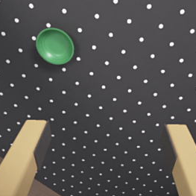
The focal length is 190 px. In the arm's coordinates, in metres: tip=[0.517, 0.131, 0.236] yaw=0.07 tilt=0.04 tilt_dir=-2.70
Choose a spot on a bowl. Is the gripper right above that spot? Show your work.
Bowl: pixel (54, 46)
Spot straight below the gripper: (116, 19)
Error right in the picture ≈ -0.134 m
Error up in the picture ≈ -0.063 m
Picture right, in the arm's axes = (cos(yaw), sin(yaw)) = (cos(0.07), sin(0.07)) = (0.998, 0.070)
Picture up, in the arm's axes = (-sin(yaw), cos(yaw)) = (-0.070, 0.998)
Move = error right × picture right + error up × picture up = -0.134 × (0.998, 0.070) + (-0.063) × (-0.070, 0.998) = (-0.129, -0.072) m
Goal = tip + move = (0.517, 0.131) + (-0.129, -0.072) = (0.388, 0.059) m
Distance to move = √((-0.129)² + (-0.072)²) = 0.148 m
Lined up (within 0.02 m)? 0.148 ≥ 0.02, so no
